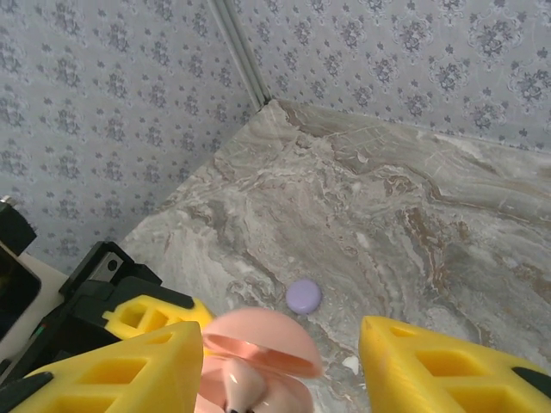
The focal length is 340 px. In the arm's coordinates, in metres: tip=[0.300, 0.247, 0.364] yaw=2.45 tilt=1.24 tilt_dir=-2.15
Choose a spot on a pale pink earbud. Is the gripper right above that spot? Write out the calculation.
Pale pink earbud: pixel (244, 382)
Where the gripper would land: (312, 373)
Gap right in the picture: about -0.024 m
Gap up in the picture: about -0.001 m
Picture right, in the arm's axes = (cos(yaw), sin(yaw)) = (cos(2.45), sin(2.45)) = (-0.770, 0.638)
Picture up, in the arm's axes = (-sin(yaw), cos(yaw)) = (-0.638, -0.770)
Move = gap right * picture right + gap up * picture up = -0.024 * (-0.770, 0.638) + (-0.001) * (-0.638, -0.770) = (0.019, -0.015) m
Goal = tip + move = (0.300, 0.247) + (0.019, -0.015) = (0.319, 0.232) m
Distance to move = sqrt(0.019^2 + (-0.015)^2) = 0.024 m
Lined up (within 0.02 m)? 0.024 >= 0.02, so no
